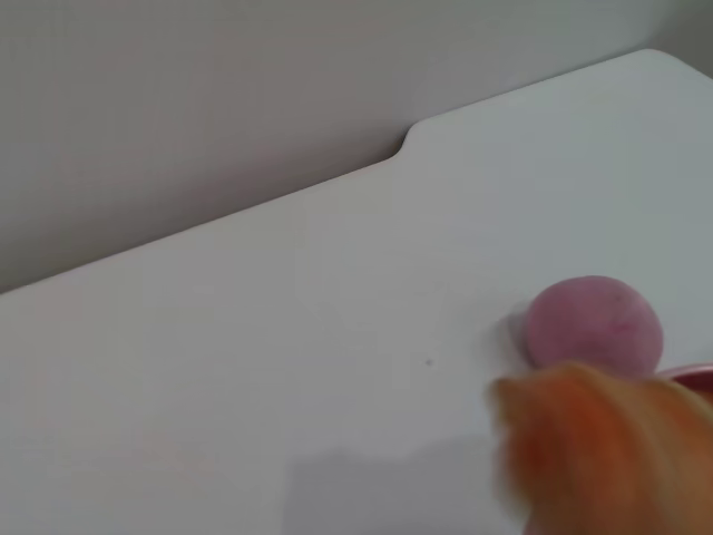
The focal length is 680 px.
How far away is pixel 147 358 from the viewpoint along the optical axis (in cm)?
30.1

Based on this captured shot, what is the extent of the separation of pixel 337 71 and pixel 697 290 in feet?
0.854

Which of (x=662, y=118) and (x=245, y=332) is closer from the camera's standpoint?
(x=245, y=332)

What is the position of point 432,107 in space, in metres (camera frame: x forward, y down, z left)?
(0.501, -0.120, -0.062)

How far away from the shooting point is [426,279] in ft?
1.244

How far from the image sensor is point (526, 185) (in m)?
0.470

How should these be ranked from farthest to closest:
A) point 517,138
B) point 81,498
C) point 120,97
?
point 517,138 > point 120,97 > point 81,498

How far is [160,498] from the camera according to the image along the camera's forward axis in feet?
0.846

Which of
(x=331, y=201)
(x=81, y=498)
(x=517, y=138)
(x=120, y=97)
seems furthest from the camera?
(x=517, y=138)

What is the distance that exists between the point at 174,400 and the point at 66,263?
0.378 feet

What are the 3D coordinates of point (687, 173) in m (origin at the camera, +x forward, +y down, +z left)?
(0.533, -0.076, -0.264)

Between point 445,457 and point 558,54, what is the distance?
1.355ft

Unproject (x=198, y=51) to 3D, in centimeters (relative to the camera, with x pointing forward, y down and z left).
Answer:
(32.4, -10.4, 7.1)

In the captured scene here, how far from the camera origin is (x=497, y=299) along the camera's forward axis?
0.380m

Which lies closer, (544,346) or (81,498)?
(81,498)

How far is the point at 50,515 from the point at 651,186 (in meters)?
0.447

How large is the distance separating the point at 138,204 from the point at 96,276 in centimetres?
5.3

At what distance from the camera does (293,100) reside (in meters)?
0.392

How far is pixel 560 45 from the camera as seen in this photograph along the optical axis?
57.7 centimetres

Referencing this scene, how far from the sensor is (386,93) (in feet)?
1.474

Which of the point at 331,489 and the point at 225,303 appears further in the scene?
the point at 225,303

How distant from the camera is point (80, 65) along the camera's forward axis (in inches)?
11.32

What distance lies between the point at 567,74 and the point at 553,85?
33mm
